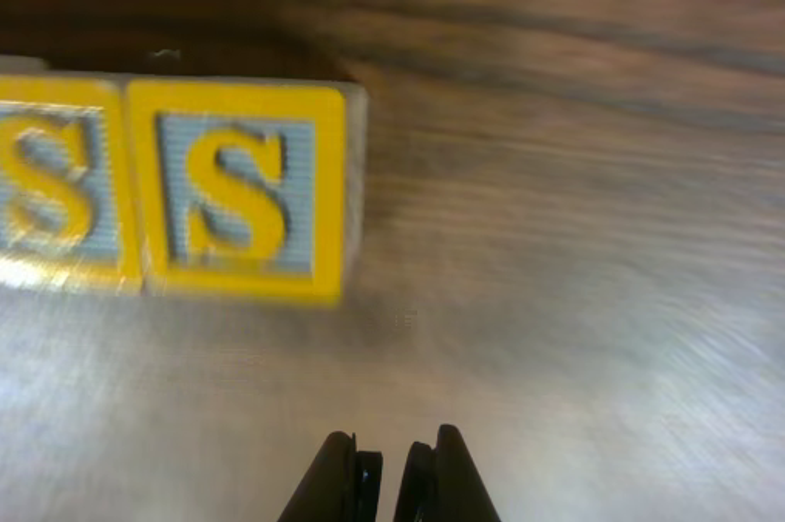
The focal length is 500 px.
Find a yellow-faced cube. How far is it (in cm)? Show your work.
Location: (27, 132)
Endpoints: (18, 76), (39, 286)
Size in pixels = √((39 − 18)² + (286 − 76)²) = 211 px
Real size ≈ 3.2 cm
Depth = focal length × real size ÷ size in pixels = 500 × 3.2 ÷ 211 = 7.6 cm
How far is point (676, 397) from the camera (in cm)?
11.3
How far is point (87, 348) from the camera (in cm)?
12.3
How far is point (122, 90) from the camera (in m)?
0.07
